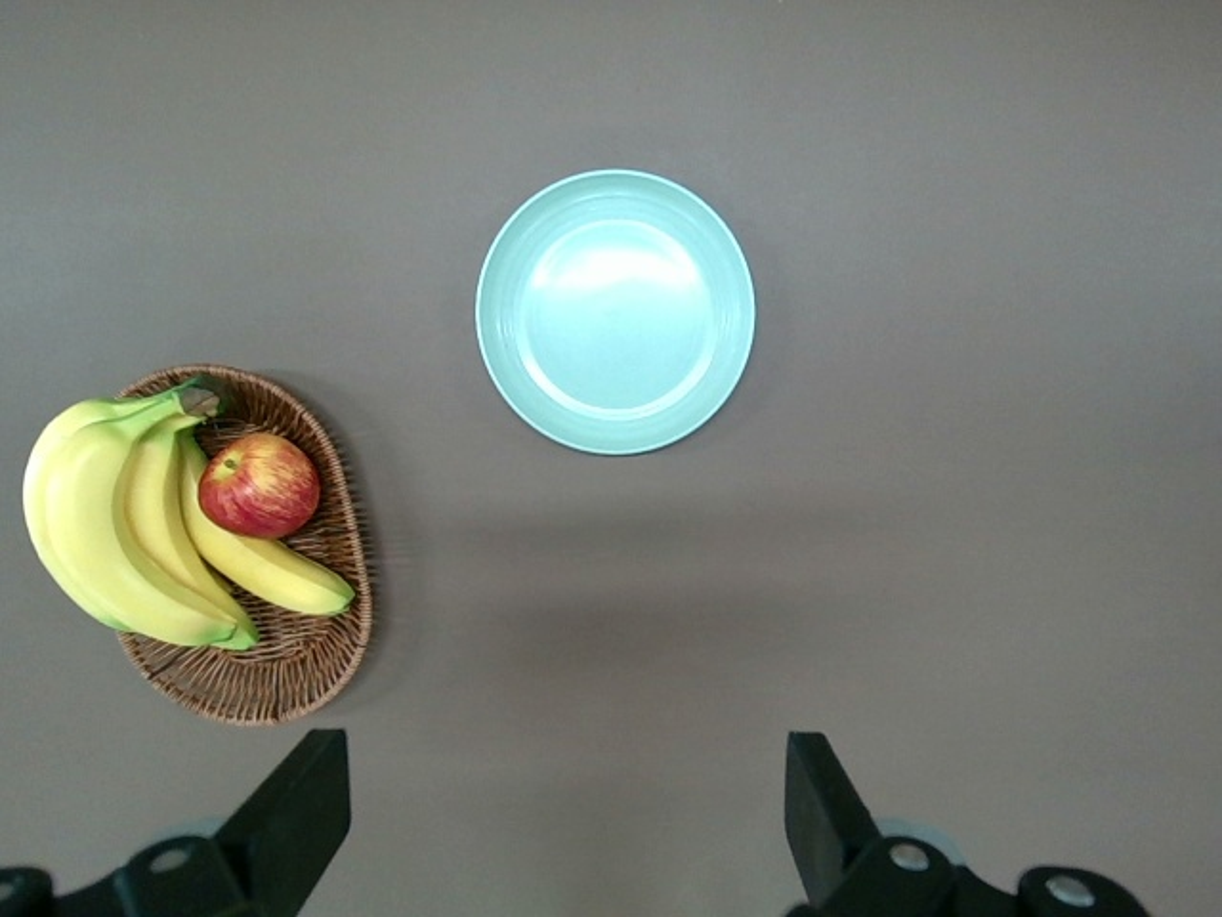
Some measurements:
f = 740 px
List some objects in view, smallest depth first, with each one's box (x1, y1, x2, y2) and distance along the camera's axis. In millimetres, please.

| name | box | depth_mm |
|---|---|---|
| yellow banana bunch | [23, 380, 258, 650] | 463 |
| red apple | [199, 432, 321, 539] | 499 |
| turquoise plate | [475, 170, 754, 455] | 540 |
| brown wicker basket | [118, 365, 372, 726] | 579 |

